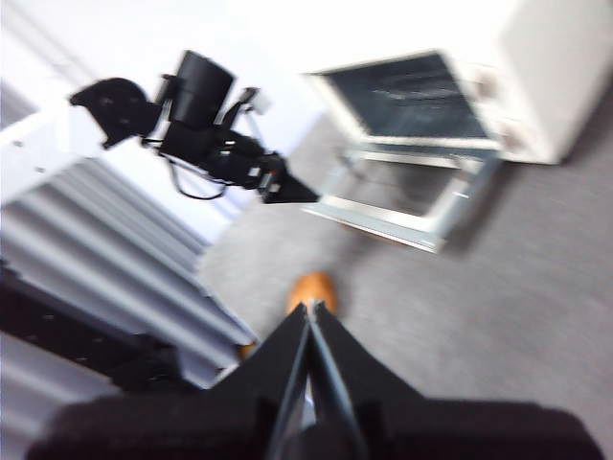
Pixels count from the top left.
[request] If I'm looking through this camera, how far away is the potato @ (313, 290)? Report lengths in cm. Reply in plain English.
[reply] The potato @ (313, 290) sits 58.1 cm from the camera.
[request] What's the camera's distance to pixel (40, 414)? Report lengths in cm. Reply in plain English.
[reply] The depth of pixel (40, 414) is 164.2 cm.
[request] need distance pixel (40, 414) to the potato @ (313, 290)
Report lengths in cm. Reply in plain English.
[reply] The distance separating pixel (40, 414) and the potato @ (313, 290) is roughly 161.1 cm.
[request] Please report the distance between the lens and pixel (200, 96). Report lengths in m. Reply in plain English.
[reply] Relative to the camera, pixel (200, 96) sits at a depth of 0.470 m.
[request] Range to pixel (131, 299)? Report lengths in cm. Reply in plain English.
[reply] The estimated depth of pixel (131, 299) from the camera is 165.2 cm.
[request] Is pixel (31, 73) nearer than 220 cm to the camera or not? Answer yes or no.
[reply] yes
